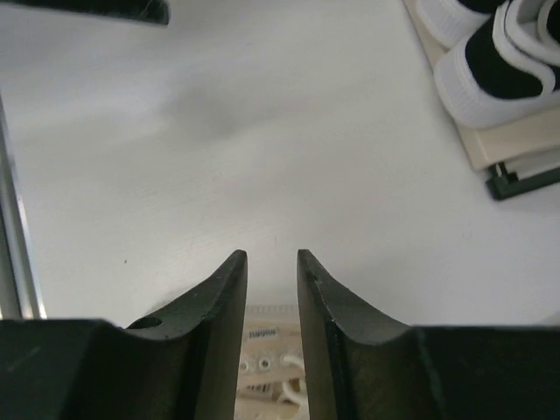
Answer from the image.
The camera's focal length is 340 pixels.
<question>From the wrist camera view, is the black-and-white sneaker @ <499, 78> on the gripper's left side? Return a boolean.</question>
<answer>False</answer>
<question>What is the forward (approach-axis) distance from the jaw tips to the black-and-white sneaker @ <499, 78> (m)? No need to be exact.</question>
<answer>0.16 metres.</answer>
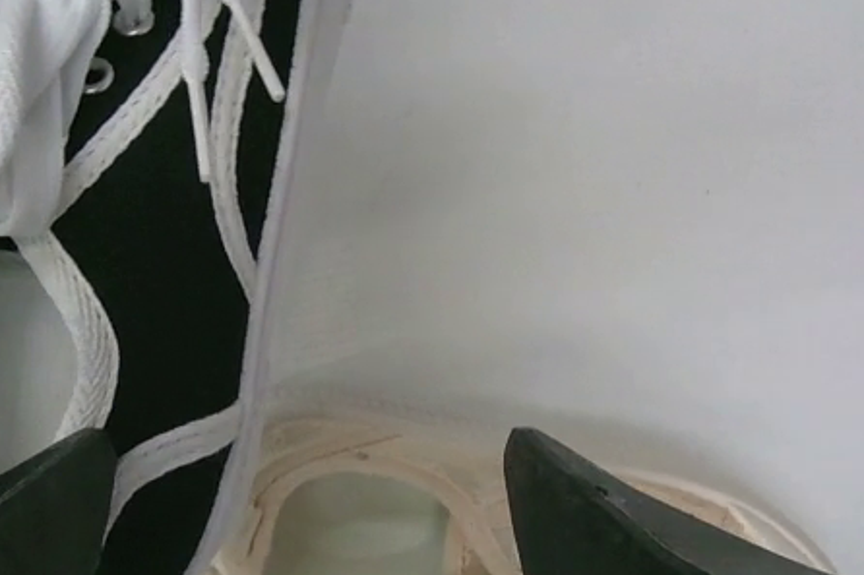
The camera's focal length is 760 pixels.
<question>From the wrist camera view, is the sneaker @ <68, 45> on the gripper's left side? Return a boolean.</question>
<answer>True</answer>
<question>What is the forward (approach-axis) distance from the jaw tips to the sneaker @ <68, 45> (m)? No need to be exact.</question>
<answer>0.04 metres.</answer>
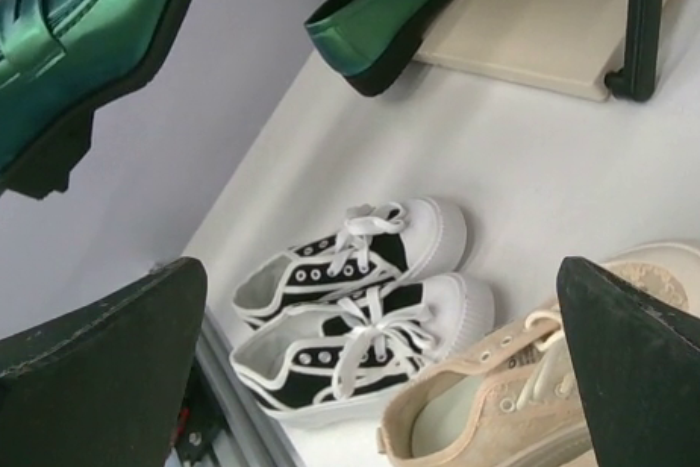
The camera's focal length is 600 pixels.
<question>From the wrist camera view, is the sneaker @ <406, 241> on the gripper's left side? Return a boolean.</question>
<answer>False</answer>
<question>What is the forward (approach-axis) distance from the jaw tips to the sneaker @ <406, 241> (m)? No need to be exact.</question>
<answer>0.21 metres.</answer>
